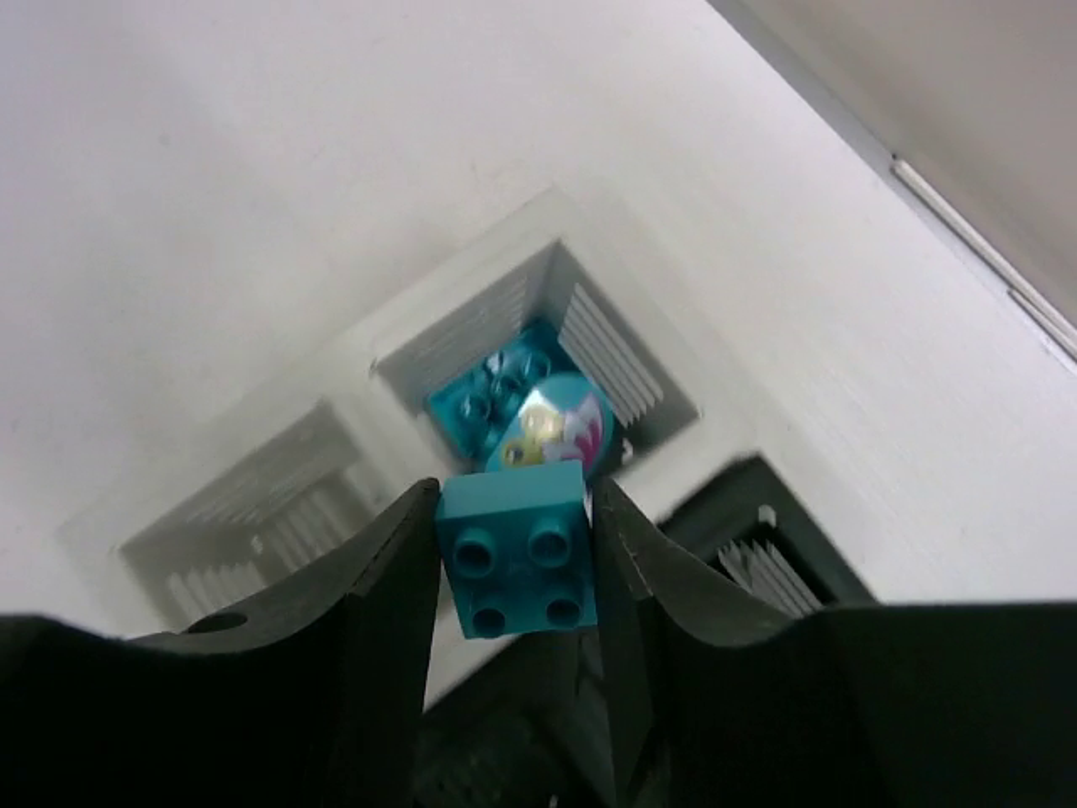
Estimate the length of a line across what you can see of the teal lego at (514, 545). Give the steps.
Actual span ~ 3.6 cm
Edge pixels: (506, 470), (524, 631)
Span in the image = sqrt((524 - 506)**2 + (631 - 470)**2) = 162 px
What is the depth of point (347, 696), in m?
0.073
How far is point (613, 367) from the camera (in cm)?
25.5
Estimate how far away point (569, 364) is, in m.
0.295
